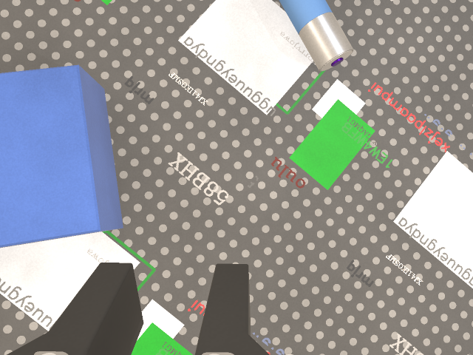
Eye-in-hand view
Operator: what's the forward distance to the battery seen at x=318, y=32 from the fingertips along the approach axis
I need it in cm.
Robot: 13.3 centimeters forward.
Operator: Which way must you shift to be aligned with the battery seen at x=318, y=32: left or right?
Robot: Confirmed: right.
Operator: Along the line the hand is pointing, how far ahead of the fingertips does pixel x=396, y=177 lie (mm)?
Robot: Still 117 millimeters.
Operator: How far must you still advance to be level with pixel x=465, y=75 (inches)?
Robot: About 6.0 inches along the axis.
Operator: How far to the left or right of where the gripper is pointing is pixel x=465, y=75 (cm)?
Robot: Probably 13.4 centimeters right.
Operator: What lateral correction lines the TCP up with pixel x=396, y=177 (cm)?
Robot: That's 9.1 centimeters right.
